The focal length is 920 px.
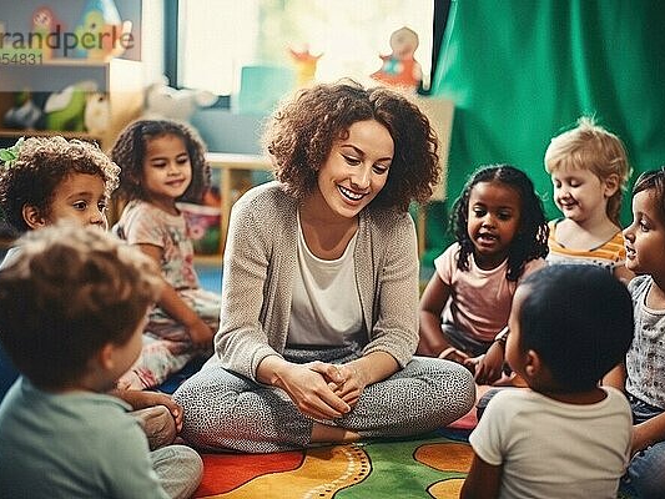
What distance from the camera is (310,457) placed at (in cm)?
180

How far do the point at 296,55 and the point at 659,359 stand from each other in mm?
2732

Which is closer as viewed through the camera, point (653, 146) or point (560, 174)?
point (560, 174)

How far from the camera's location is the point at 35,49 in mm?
4242

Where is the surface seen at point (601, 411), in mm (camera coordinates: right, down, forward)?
(360, 216, 1233)

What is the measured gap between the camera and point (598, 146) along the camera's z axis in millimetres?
2501

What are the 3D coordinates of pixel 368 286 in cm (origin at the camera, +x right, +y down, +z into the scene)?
(8, 8, 197)

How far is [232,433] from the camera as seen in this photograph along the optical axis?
1788 mm

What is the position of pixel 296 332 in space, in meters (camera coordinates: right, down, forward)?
(-0.08, 0.18, 1.98)

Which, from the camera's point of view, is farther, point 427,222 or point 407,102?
point 427,222

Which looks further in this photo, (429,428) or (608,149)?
(608,149)

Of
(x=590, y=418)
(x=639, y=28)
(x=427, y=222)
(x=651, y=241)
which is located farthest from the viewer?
(x=427, y=222)

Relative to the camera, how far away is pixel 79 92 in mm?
4149

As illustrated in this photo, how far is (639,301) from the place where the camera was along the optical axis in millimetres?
1741

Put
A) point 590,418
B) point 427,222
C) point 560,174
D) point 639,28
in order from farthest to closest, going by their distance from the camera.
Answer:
1. point 427,222
2. point 639,28
3. point 560,174
4. point 590,418

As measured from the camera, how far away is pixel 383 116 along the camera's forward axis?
187 centimetres

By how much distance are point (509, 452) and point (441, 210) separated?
2.55 m

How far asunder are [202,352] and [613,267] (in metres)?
1.07

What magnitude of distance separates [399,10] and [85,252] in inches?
122

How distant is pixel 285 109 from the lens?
194 cm

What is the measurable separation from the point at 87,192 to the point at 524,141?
6.90 feet

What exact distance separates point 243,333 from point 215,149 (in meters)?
2.68

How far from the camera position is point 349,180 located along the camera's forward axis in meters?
1.84
